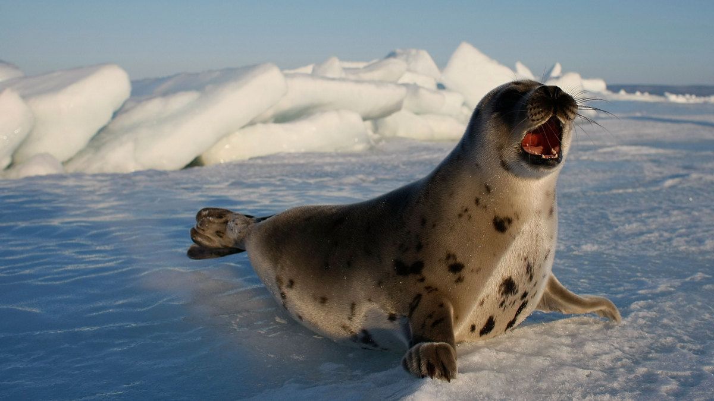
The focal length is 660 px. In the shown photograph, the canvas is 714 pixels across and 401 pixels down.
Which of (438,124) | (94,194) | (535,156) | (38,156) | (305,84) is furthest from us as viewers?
(438,124)

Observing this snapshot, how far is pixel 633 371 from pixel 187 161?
618cm

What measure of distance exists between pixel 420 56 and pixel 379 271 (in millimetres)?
17356

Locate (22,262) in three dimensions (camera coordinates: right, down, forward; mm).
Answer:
(-1687, 312, 3348)

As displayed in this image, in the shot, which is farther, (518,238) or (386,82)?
(386,82)

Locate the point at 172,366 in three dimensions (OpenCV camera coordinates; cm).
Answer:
(-58, 52, 209)

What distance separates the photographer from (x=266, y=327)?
2.47m

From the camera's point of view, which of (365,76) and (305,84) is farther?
(365,76)

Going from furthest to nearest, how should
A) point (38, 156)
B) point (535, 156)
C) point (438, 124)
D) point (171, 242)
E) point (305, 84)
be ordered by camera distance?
point (438, 124)
point (305, 84)
point (38, 156)
point (171, 242)
point (535, 156)

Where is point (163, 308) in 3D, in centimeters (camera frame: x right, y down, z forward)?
(-78, 43, 266)

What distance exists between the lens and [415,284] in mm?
2172

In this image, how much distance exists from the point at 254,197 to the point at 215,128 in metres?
2.34

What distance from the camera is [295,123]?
882cm

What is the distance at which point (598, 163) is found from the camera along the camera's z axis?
301 inches

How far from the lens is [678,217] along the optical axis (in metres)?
4.40

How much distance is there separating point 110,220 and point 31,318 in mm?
1959

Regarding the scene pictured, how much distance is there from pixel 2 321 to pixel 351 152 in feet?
22.1

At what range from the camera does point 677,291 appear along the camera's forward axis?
280cm

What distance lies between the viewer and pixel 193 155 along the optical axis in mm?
7438

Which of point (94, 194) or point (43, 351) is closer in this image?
point (43, 351)

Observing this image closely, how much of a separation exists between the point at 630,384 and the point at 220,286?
5.77 ft

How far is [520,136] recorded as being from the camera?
7.22 ft

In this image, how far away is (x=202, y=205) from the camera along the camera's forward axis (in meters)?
5.03
